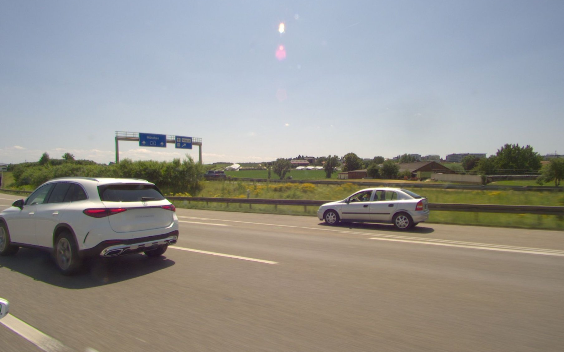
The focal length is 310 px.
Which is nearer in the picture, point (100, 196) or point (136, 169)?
point (100, 196)

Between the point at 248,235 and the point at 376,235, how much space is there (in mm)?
3982

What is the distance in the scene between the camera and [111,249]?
4.38 m

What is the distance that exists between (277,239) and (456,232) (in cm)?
610

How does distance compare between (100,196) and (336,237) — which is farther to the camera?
(336,237)

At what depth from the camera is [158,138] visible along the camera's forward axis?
60725 millimetres

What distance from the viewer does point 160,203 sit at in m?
4.59

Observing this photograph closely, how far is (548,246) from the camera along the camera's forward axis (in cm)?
774

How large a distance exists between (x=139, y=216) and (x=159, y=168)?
109 feet

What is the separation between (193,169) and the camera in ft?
108

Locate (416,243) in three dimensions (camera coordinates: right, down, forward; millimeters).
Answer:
(3607, 1742, 8171)

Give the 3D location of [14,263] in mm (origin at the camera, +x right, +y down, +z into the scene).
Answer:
(-5236, 1653, 5907)

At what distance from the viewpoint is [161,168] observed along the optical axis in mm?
35883

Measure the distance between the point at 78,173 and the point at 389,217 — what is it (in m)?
50.3

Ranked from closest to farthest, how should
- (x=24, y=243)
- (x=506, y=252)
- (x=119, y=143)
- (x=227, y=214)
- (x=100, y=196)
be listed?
(x=100, y=196)
(x=24, y=243)
(x=506, y=252)
(x=227, y=214)
(x=119, y=143)

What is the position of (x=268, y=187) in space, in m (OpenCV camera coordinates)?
(-1.15, 0.97, 26.71)

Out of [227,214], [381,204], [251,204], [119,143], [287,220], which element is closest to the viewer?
[381,204]

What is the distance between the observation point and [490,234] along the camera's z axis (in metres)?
9.64

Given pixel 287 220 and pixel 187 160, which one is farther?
pixel 187 160

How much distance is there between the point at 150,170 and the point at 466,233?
3254cm

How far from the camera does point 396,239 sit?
8.82 metres

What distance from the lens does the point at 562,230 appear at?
10.3 m

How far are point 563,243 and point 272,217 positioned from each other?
10.6 meters
